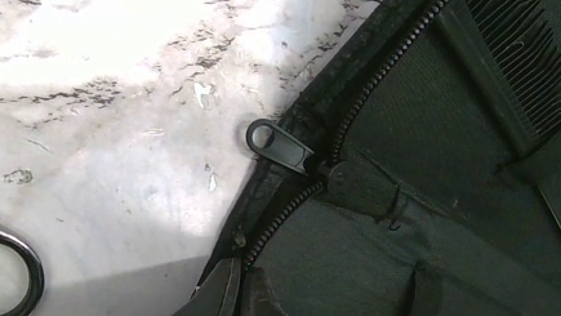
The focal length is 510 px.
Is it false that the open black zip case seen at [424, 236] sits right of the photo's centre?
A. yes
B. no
B. no
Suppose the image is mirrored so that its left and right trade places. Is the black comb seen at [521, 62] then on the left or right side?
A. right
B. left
B. left
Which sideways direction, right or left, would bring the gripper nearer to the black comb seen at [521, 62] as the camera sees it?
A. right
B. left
A. right
